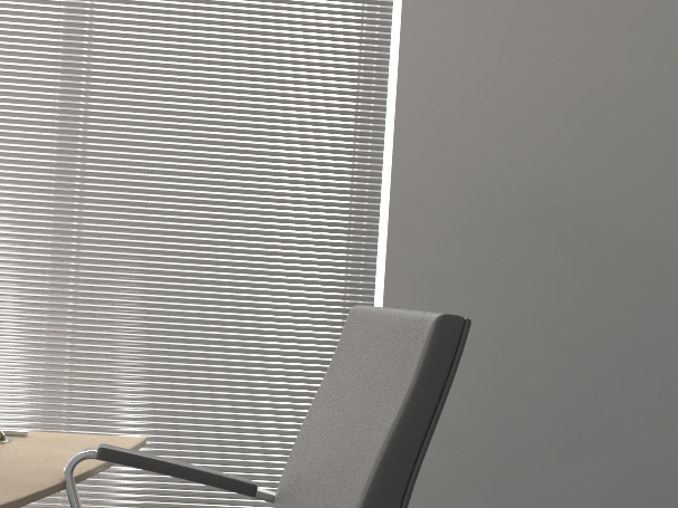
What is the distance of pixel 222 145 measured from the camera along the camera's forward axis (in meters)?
3.04

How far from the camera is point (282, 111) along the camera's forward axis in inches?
120

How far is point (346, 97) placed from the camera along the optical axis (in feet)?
9.97

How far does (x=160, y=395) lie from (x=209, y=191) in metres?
0.63

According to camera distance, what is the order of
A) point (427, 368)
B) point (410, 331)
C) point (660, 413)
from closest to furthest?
point (427, 368) < point (410, 331) < point (660, 413)

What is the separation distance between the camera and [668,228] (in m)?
2.94

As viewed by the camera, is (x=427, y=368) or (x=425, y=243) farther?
(x=425, y=243)

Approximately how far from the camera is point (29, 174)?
3041 mm

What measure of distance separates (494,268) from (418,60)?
0.66m

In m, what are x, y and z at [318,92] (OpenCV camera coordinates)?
(-0.06, -0.49, 3.04)

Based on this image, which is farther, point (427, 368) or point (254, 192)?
point (254, 192)

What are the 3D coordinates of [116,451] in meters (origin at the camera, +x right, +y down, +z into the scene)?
(-0.37, 0.33, 1.66)

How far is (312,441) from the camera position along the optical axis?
1.60 meters

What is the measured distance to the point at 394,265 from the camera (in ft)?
9.67

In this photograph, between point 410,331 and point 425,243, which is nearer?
point 410,331

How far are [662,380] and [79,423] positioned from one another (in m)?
1.76

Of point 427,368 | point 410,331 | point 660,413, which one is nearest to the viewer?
point 427,368

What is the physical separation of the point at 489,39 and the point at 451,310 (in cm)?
82

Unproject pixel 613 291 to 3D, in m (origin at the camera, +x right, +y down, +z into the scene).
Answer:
(0.83, 0.11, 2.93)

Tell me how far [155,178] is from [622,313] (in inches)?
57.5

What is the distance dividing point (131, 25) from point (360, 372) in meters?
1.88

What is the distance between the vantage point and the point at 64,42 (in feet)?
10.0

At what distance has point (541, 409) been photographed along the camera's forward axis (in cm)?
292
